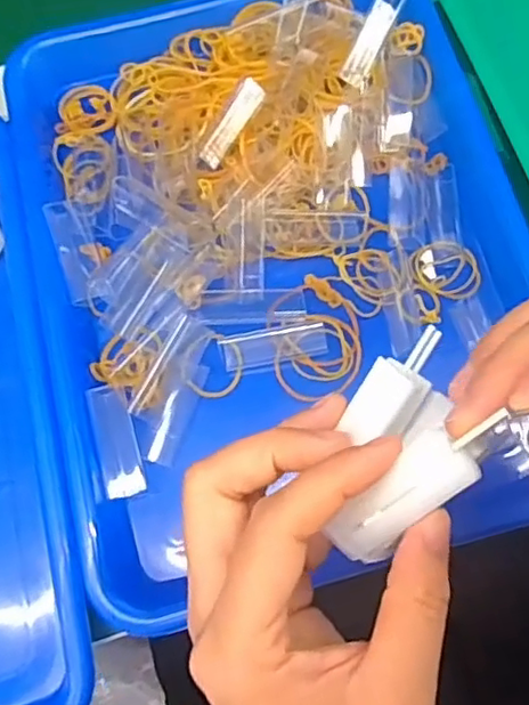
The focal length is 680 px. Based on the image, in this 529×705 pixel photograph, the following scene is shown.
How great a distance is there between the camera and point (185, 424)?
349mm

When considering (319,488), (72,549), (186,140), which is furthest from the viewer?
(186,140)

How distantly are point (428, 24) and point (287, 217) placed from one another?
14.2 centimetres

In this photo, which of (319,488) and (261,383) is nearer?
(319,488)

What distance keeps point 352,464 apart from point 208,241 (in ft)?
0.673

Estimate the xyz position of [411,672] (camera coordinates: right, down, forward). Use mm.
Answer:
(43, 92, 195)

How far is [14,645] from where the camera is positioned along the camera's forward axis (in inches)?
12.88

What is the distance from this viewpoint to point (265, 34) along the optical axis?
395 mm

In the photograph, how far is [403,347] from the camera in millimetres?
344

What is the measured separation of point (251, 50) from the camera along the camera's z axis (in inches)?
15.64

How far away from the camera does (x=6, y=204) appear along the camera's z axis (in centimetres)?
37.0

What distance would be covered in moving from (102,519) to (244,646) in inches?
5.98

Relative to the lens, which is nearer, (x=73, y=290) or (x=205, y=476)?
(x=205, y=476)

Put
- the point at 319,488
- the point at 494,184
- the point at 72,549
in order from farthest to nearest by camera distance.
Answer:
the point at 494,184
the point at 72,549
the point at 319,488

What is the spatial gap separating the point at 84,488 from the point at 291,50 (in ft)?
0.842

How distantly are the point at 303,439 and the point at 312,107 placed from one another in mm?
235

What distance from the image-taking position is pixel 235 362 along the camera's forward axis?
0.356 meters

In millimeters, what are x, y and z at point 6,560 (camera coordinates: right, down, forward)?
(-123, 99, 341)

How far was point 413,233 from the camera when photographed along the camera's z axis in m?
0.365

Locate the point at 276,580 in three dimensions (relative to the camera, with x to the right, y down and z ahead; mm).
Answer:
(4, 62, 188)

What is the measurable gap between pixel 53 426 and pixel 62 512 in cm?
4.0

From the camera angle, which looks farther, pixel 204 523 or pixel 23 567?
pixel 23 567

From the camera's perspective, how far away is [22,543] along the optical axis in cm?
34.3
